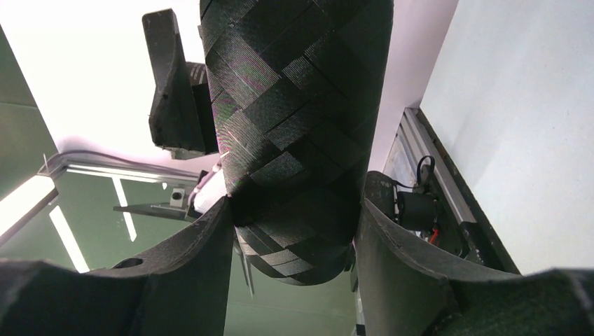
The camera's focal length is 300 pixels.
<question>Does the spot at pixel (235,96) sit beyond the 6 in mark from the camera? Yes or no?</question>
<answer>no</answer>
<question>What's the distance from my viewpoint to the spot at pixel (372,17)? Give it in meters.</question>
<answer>0.085</answer>
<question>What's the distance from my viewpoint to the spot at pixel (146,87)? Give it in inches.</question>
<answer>28.1</answer>
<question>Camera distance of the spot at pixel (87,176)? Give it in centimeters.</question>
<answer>91.9</answer>
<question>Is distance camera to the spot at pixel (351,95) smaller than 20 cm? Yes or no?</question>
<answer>yes</answer>
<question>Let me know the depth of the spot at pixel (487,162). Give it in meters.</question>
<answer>0.386</answer>
